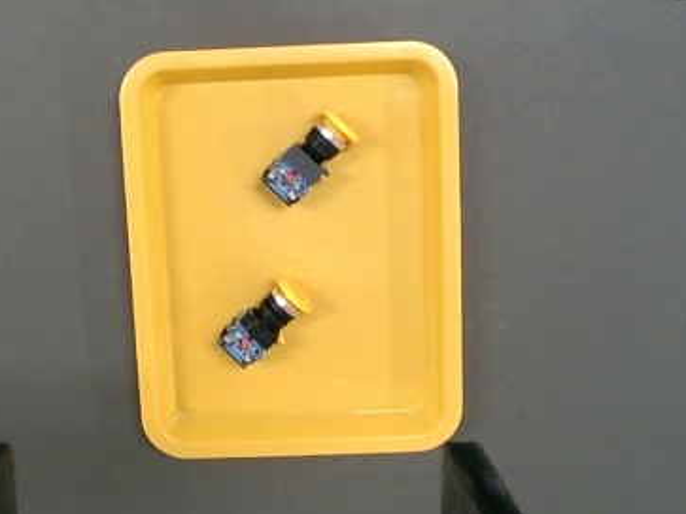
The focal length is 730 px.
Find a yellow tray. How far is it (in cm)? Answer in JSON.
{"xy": [363, 378], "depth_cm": 62.2}
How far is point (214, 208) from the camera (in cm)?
61.0
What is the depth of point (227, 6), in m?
0.596
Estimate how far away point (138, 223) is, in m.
0.595
